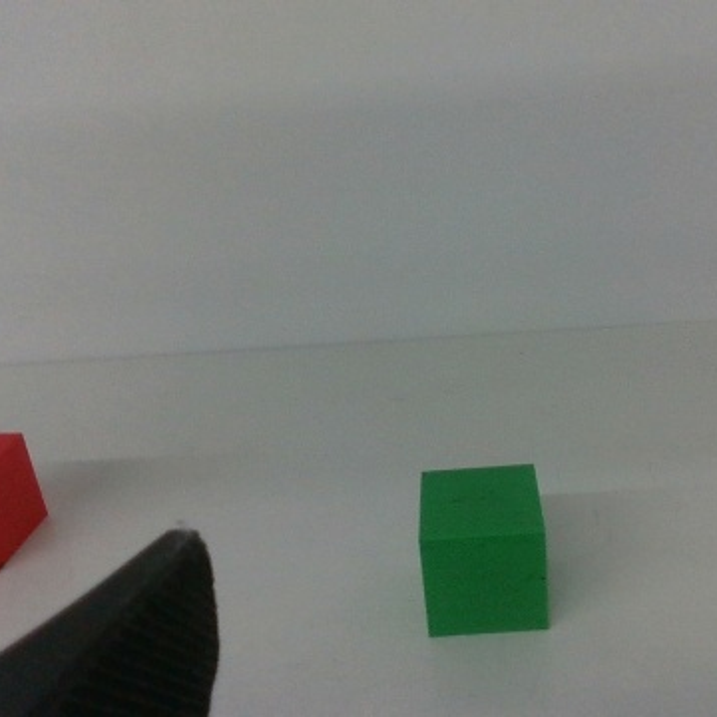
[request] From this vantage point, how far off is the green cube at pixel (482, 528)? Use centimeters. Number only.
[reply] 35.7
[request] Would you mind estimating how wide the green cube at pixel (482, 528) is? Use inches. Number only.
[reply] 1.9
